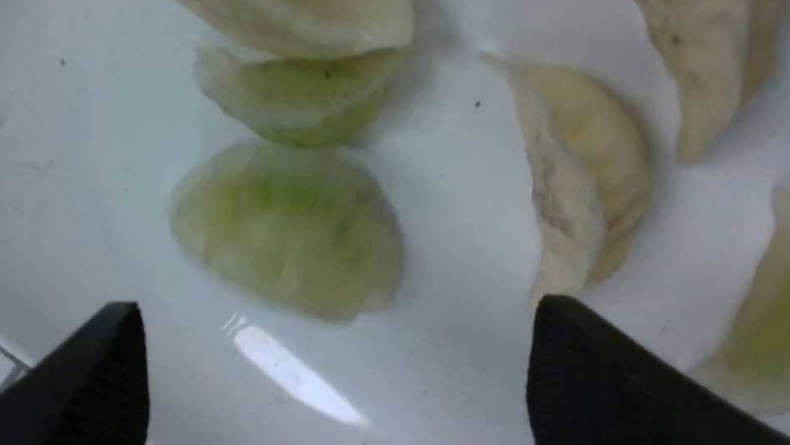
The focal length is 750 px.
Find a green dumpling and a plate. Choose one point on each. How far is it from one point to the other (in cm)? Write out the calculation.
Green dumpling: pixel (286, 225), depth ~ 17.4 cm
Plate: pixel (4, 123), depth ~ 19.6 cm
Gap across the image ~ 7.8 cm
Depth gap = 19.6 - 17.4 = 2.2 cm
Straight-line distance = sqrt(gap across the image**2 + depth gap**2) = sqrt(7.8**2 + 2.2**2) = 8.1 cm
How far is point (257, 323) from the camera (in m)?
0.200
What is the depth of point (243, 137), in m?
0.184
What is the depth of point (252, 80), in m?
0.162
